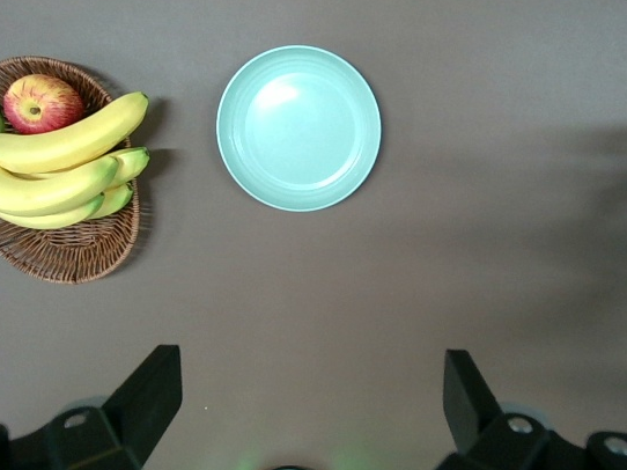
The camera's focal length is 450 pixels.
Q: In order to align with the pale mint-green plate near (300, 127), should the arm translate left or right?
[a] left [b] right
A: [a] left
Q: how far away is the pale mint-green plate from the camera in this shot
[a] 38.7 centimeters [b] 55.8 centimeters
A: [b] 55.8 centimeters
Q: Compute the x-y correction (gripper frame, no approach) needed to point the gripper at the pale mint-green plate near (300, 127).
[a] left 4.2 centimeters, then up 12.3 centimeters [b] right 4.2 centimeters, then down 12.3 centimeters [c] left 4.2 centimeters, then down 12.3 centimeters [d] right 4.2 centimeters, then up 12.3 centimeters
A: [a] left 4.2 centimeters, then up 12.3 centimeters
